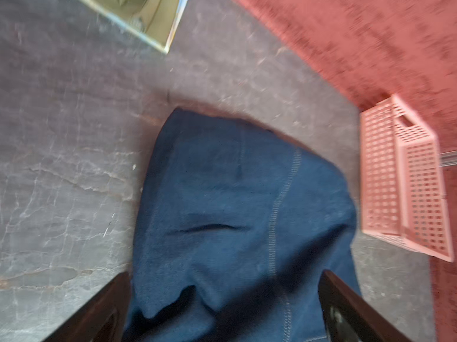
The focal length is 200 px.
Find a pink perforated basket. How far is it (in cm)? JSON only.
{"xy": [422, 232], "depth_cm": 54.7}
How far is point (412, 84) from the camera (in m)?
0.490
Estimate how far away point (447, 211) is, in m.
0.660
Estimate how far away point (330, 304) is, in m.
0.084
